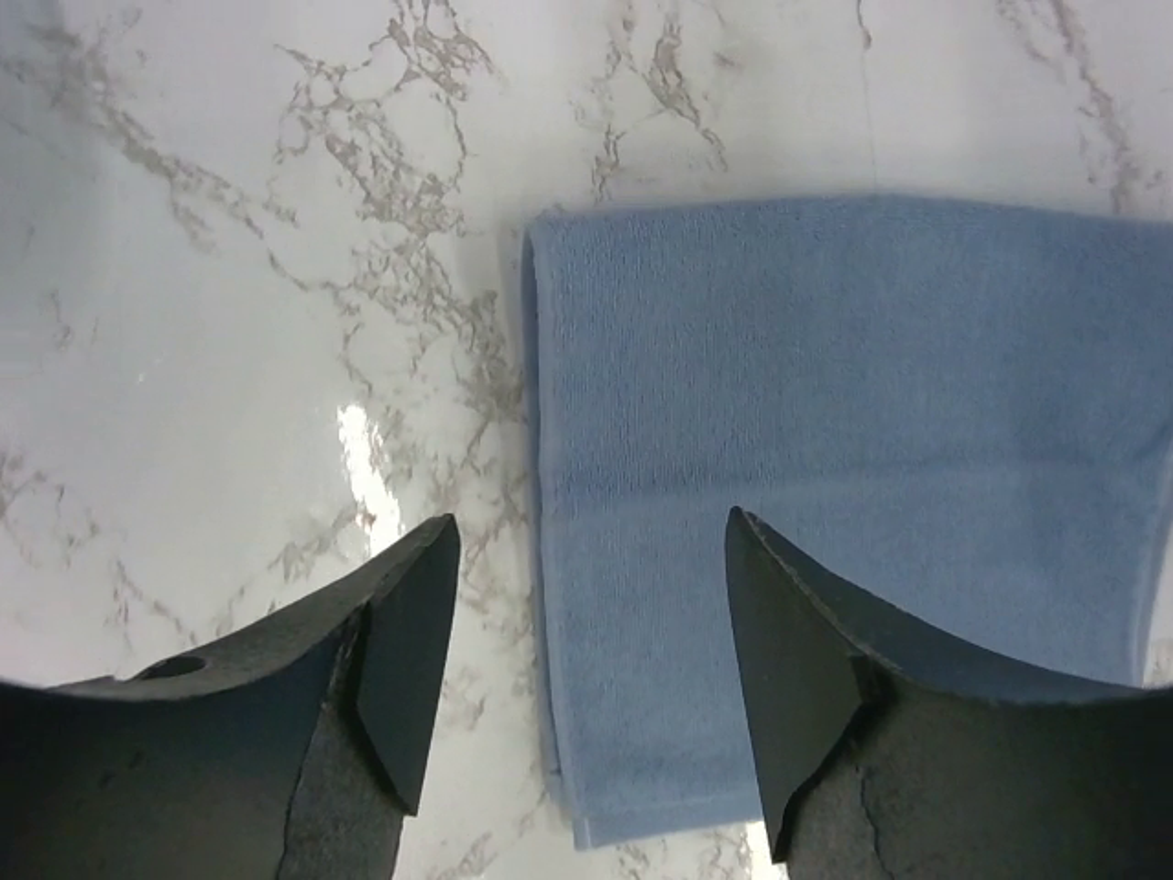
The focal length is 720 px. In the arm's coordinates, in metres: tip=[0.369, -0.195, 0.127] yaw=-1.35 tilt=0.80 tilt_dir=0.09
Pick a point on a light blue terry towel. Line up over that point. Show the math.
Light blue terry towel: at (922, 384)
Where the gripper would land: (552, 468)
Error right in the image: about 0.142 m
Error up in the image: about 0.029 m
Image right, in the arm's axes = (cos(yaw), sin(yaw)) = (cos(-1.35), sin(-1.35)) = (0.219, -0.976)
Image up, in the arm's axes = (-sin(yaw), cos(yaw)) = (0.976, 0.219)
Move = error right * image right + error up * image up = 0.142 * (0.219, -0.976) + 0.029 * (0.976, 0.219) = (0.059, -0.132) m
Target = tip + move = (0.369, -0.195) + (0.059, -0.132) = (0.428, -0.327) m
Distance to move = sqrt(0.059^2 + (-0.132)^2) = 0.145 m
Lined up already (within 0.02 m)? 0.145 >= 0.02, so no
